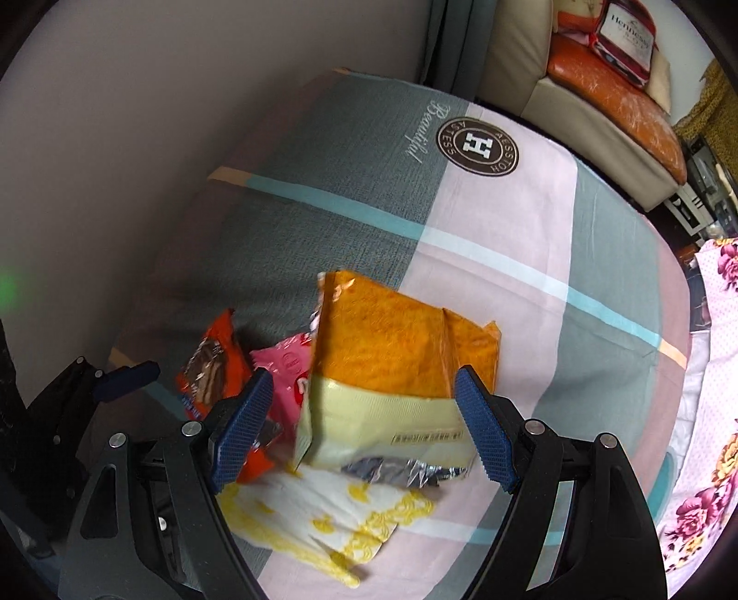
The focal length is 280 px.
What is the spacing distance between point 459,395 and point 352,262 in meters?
0.125

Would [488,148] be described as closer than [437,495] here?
No

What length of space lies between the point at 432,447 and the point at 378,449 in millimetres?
32

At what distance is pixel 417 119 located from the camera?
0.242m

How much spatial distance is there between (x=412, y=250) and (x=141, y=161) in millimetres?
278

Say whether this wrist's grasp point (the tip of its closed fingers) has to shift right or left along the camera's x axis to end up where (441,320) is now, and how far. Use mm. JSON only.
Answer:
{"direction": "right", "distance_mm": 35}

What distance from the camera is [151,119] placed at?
6.95 inches

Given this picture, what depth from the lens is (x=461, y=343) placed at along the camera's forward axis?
139 mm

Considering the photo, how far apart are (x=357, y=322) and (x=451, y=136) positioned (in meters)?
0.227

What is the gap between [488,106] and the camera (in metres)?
0.743

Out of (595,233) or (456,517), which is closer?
(456,517)

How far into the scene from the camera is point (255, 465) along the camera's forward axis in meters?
0.144

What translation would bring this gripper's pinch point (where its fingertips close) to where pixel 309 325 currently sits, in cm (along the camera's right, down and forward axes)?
(-3.9, -1.8, 6.3)

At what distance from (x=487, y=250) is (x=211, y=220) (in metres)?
0.232

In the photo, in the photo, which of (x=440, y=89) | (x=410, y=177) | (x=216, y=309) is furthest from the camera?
(x=440, y=89)

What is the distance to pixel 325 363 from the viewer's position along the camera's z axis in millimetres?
108

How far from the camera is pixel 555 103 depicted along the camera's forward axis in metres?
0.577

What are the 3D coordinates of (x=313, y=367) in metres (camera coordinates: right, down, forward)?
(-0.020, 0.027, 0.107)

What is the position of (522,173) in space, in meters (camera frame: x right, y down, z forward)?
(0.152, -0.120, 0.223)

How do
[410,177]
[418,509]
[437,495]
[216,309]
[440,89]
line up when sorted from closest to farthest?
[418,509]
[437,495]
[216,309]
[410,177]
[440,89]

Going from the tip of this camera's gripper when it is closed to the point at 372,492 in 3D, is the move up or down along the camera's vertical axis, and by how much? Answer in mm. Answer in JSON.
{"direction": "down", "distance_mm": 85}

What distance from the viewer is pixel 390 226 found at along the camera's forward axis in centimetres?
21.1

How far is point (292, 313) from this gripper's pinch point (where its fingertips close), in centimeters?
8.8

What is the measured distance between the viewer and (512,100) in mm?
669

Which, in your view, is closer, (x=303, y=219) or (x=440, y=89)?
(x=303, y=219)

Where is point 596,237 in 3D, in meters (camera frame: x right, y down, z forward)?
(0.227, -0.059, 0.205)

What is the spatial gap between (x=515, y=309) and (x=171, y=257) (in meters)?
0.292
